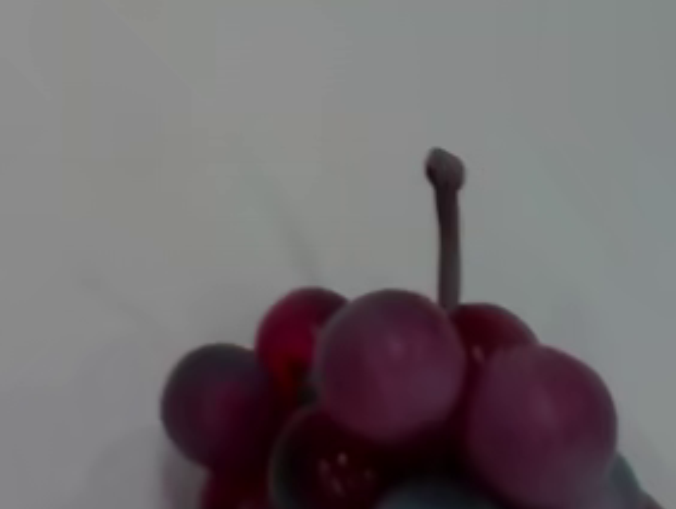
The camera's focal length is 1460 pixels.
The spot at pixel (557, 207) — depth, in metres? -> Estimated at 0.263 m.
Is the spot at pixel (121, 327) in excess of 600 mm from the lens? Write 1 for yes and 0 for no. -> 0
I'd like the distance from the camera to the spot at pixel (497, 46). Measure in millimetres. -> About 285 mm from the camera.
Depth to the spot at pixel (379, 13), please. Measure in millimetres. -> It's about 289 mm away.
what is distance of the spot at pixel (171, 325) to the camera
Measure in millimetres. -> It's about 244 mm away.
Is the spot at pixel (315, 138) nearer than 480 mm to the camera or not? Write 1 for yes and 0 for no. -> 1
